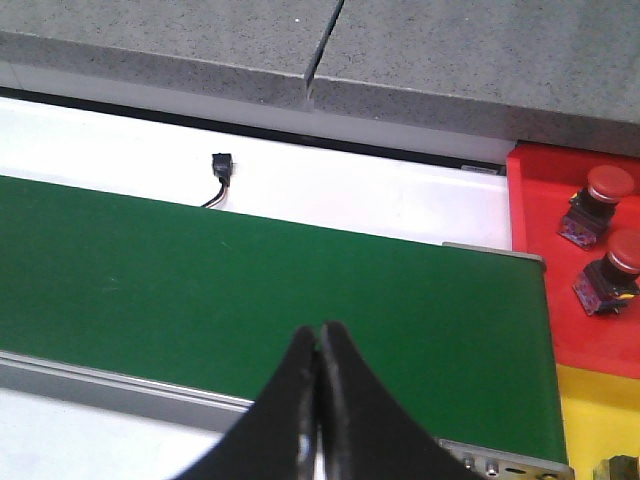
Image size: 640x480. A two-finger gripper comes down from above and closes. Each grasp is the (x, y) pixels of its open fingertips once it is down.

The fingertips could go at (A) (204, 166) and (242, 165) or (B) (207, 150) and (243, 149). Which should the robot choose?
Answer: A

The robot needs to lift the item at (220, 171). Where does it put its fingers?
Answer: [[205, 167], [239, 170]]

